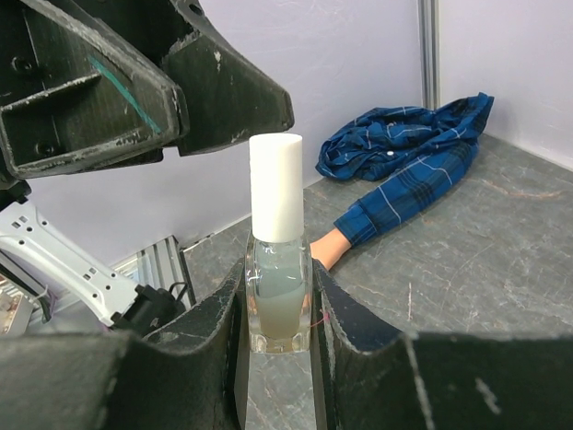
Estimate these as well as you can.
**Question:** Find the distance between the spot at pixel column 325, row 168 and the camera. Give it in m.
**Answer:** 0.788 metres.

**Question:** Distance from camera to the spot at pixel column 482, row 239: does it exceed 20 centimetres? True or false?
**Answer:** True.

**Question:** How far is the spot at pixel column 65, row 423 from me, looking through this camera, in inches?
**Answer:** 1.3 inches.

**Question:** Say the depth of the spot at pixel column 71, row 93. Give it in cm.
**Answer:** 12.0 centimetres.

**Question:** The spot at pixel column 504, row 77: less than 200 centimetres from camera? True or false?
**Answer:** True.

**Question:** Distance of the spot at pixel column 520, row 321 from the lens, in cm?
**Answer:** 47.2 centimetres.

